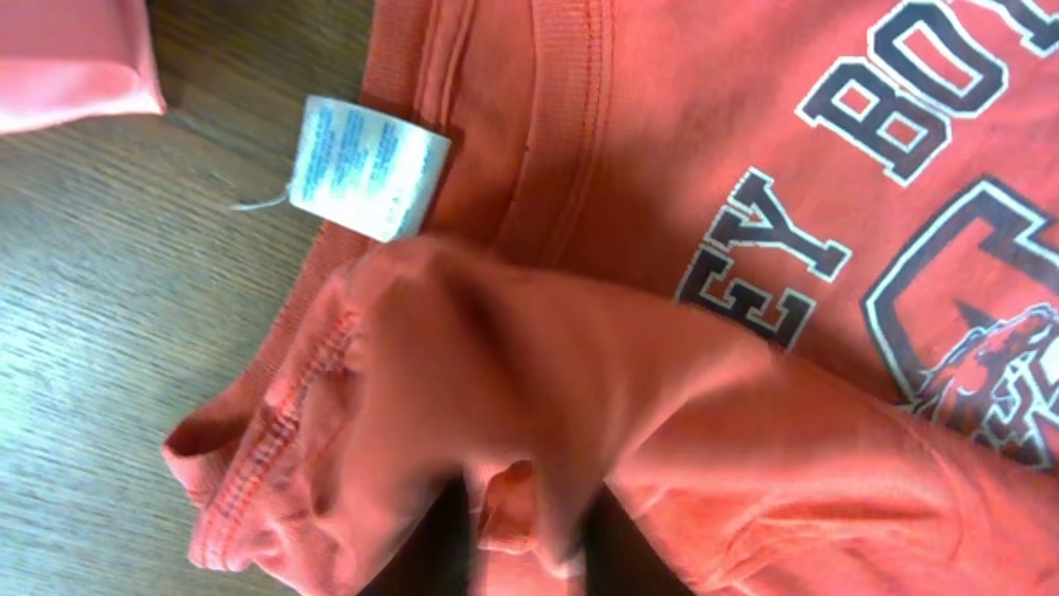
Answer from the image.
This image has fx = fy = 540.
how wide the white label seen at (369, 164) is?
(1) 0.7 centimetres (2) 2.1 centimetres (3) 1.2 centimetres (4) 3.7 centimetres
(4)
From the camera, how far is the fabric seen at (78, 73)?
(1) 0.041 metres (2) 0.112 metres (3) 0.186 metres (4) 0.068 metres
(2)
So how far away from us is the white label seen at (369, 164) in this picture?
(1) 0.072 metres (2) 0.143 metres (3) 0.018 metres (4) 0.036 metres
(2)
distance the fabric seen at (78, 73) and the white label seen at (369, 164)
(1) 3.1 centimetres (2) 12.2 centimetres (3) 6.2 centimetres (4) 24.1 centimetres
(3)
